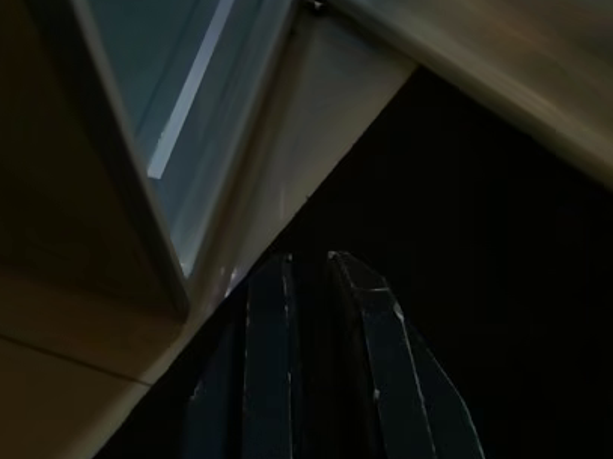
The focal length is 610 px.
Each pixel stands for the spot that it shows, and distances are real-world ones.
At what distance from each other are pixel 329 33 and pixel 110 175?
0.58m

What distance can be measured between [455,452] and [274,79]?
805 millimetres

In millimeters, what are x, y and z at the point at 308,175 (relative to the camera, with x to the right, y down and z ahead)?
(2, -73, 802)

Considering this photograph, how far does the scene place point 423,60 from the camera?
83.2cm

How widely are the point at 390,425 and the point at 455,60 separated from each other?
0.80 m

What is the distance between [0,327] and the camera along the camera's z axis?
726 millimetres

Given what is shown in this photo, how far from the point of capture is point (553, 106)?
0.78 meters

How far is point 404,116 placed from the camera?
82.2 centimetres

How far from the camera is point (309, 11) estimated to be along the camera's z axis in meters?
0.88

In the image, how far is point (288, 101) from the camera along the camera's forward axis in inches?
32.77

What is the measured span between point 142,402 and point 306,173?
13.85 inches

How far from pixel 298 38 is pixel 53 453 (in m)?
0.63

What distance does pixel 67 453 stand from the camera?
684 mm

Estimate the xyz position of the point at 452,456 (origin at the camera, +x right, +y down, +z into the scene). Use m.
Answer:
(0.016, 0.026, 0.070)

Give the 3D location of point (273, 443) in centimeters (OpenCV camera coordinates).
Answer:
(-0.4, 2.4, 6.8)

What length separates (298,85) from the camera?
2.757ft

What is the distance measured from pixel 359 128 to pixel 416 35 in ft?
0.48

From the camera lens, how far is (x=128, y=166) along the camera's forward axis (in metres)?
0.35
